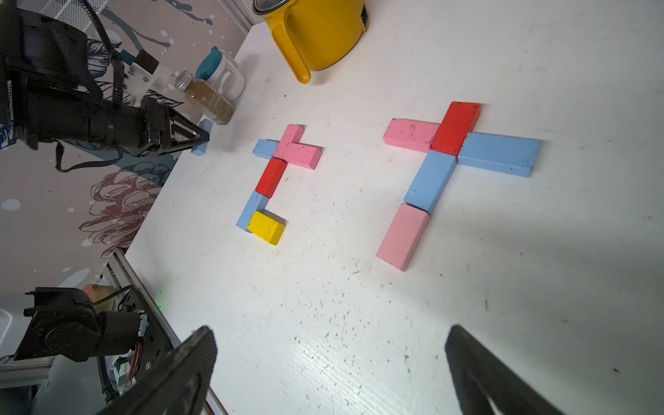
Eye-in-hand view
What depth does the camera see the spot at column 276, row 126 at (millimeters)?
Measured from the camera, the spot at column 276, row 126 is 448 millimeters away.
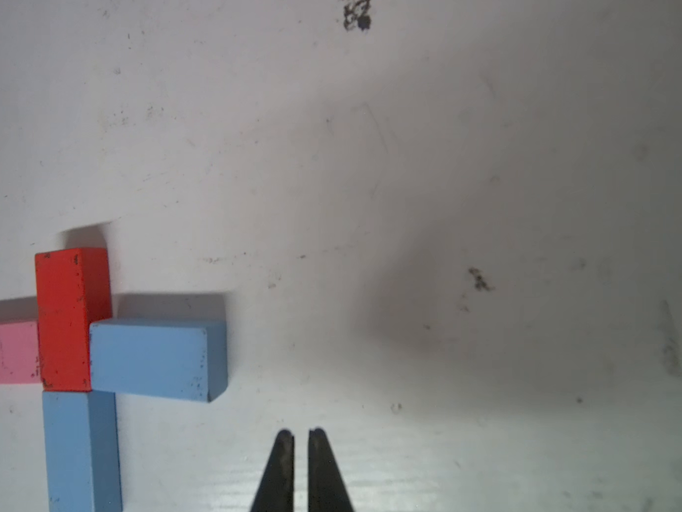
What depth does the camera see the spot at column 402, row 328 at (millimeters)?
Measured from the camera, the spot at column 402, row 328 is 127 millimeters away.
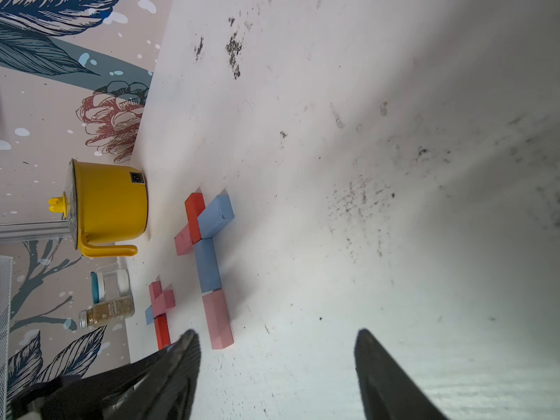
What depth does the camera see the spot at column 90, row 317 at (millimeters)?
Measured from the camera, the spot at column 90, row 317 is 584 millimeters away.
